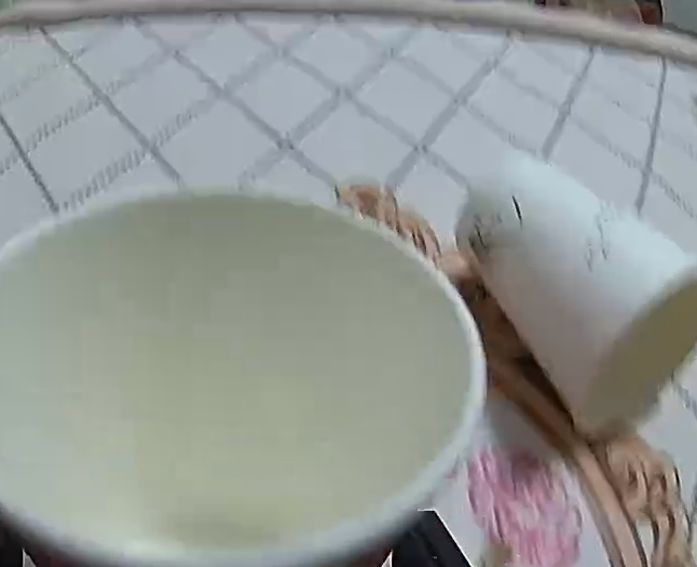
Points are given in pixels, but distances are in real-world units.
How far does the spot at (488, 520) sit from the spot at (169, 205)?
122 millimetres
How much is the distance from the spot at (604, 316) to the spot at (658, 45)?
357 millimetres
Estimate how far from the lens the spot at (169, 205) is.
116 millimetres
i need the depth for the spot at (678, 208)
293 millimetres
Give the range difference of the spot at (77, 204) relative to the spot at (488, 520).
75 millimetres
